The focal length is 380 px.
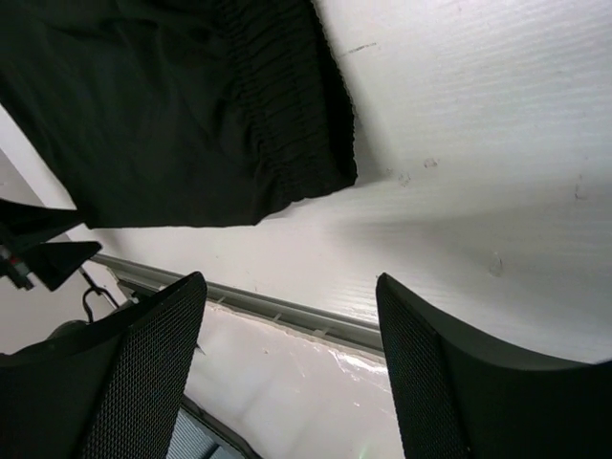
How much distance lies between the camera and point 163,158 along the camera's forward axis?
26.4 cm

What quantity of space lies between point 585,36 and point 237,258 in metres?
0.26

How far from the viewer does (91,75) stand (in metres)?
0.26

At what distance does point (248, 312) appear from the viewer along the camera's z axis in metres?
0.36

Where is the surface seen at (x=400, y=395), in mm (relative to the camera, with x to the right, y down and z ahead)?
(28, 47, 110)

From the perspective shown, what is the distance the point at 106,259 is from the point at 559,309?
633mm

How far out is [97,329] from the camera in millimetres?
88

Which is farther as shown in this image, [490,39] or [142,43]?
[142,43]

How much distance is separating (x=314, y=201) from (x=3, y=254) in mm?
380

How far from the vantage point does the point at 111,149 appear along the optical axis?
0.32 metres

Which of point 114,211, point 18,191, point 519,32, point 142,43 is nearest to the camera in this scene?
point 519,32

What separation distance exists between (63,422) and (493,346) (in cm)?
8.1

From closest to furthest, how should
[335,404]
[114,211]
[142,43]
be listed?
[142,43] < [335,404] < [114,211]

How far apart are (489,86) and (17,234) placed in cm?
45.8

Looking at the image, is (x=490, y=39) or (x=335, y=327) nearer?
(x=490, y=39)

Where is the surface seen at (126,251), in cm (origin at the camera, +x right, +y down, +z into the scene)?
(-24.8, 2.2, 51.4)

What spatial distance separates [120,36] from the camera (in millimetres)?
200

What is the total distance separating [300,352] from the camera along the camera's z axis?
32.6 centimetres

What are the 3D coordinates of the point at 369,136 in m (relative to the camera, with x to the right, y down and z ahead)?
(0.026, -0.041, 0.155)

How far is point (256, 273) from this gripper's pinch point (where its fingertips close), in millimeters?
154

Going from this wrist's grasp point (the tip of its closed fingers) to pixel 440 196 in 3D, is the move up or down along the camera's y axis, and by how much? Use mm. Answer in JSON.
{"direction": "up", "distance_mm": 32}

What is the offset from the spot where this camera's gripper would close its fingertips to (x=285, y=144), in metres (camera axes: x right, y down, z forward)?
(-0.003, -0.057, 0.020)

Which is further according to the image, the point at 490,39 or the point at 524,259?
the point at 524,259

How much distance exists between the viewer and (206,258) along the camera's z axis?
347mm

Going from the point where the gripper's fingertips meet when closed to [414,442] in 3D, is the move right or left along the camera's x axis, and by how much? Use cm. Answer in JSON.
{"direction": "right", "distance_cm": 3.4}

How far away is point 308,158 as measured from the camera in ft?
0.54

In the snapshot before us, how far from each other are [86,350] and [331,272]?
0.17 m
